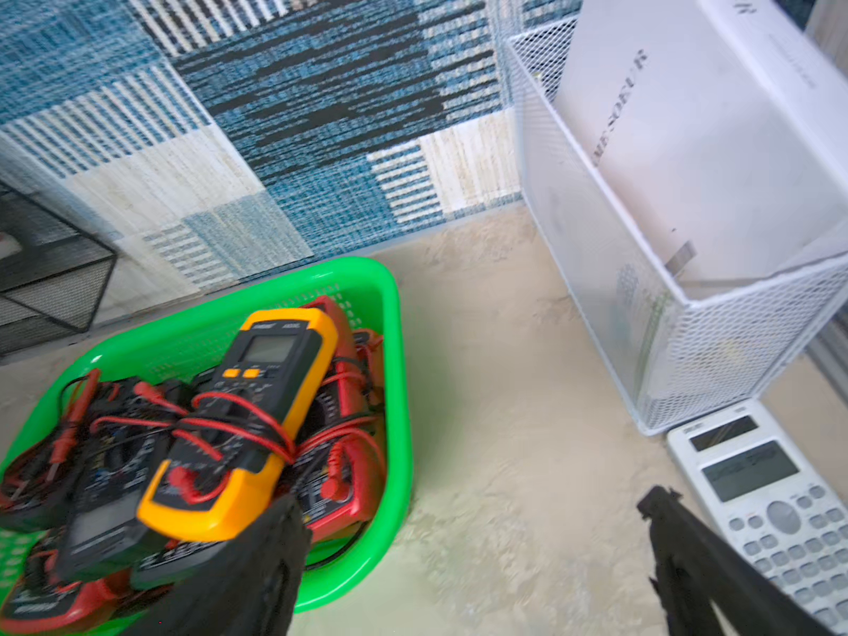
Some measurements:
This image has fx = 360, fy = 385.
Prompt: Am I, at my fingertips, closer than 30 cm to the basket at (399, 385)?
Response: Yes.

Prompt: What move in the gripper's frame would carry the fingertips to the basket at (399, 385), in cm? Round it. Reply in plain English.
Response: In the end effector's own frame, reaching the basket at (399, 385) takes a move of 6 cm left, 8 cm down and 15 cm forward.

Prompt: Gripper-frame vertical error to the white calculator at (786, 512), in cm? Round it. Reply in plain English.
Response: In the end effector's frame, the vertical correction needed to align with the white calculator at (786, 512) is 13 cm down.

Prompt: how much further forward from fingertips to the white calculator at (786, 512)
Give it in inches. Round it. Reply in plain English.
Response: The fingertips would draw even with the white calculator at (786, 512) after a forward move of 4 in.

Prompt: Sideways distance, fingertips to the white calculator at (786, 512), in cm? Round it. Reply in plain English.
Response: The arm's lateral step to align the jaws with the white calculator at (786, 512) is 21 cm right.

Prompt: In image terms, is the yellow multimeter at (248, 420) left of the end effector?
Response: Yes.

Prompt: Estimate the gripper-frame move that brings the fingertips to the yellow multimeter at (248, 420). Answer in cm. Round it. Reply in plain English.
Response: The hand-frame displacement from the fingertips to the yellow multimeter at (248, 420) is 14 cm left, 6 cm down and 10 cm forward.

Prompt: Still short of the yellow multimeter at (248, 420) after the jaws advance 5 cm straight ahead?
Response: Yes.

